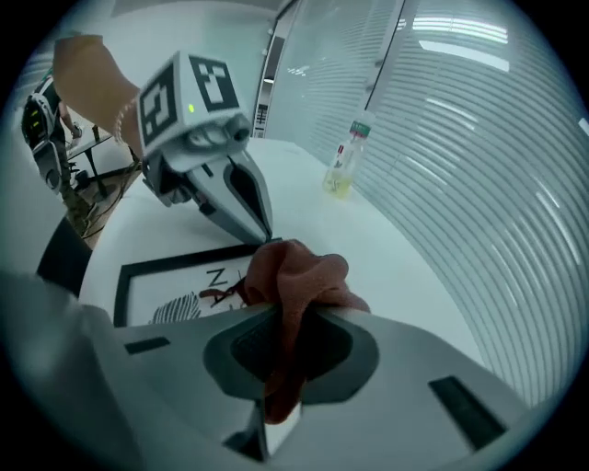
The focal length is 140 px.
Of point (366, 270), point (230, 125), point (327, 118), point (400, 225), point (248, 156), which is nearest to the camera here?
point (230, 125)

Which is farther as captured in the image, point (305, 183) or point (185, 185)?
point (305, 183)

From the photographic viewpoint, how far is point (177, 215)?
0.177 meters

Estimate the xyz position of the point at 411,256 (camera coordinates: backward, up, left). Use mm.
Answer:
(-255, -52, -260)

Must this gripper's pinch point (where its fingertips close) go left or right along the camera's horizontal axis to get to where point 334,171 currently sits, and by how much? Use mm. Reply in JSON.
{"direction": "right", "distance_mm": 98}

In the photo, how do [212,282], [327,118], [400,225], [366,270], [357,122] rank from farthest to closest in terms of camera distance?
[327,118] → [400,225] → [357,122] → [366,270] → [212,282]

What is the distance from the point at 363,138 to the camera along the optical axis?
24.5 centimetres

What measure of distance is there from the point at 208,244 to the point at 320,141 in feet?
1.807

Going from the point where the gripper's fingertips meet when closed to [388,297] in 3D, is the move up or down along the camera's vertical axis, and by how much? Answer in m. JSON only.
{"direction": "down", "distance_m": 0.041}

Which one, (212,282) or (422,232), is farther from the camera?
(422,232)

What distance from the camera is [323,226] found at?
0.801ft

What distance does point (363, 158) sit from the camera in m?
0.382

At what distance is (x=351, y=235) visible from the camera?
0.247 metres

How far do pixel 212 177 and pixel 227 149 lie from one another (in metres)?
0.038

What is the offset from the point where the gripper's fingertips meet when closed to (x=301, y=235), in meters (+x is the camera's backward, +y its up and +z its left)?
(-0.108, 0.049, -0.016)

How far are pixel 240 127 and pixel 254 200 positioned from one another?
3.14 inches

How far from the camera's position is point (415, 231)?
278 mm

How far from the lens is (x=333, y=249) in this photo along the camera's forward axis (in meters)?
0.211

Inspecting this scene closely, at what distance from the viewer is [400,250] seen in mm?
257

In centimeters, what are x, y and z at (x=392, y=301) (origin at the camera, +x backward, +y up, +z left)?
(-16.7, -10.0, -14.2)

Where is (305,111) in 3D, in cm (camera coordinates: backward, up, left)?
(-53.3, 57.6, -4.5)

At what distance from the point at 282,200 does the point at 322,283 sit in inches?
8.34

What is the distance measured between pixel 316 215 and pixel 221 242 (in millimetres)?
171

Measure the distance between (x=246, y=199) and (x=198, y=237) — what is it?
0.277ft

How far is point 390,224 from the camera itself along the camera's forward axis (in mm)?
314

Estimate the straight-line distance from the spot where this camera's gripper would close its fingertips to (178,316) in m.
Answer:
0.105

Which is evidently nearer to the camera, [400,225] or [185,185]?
[185,185]
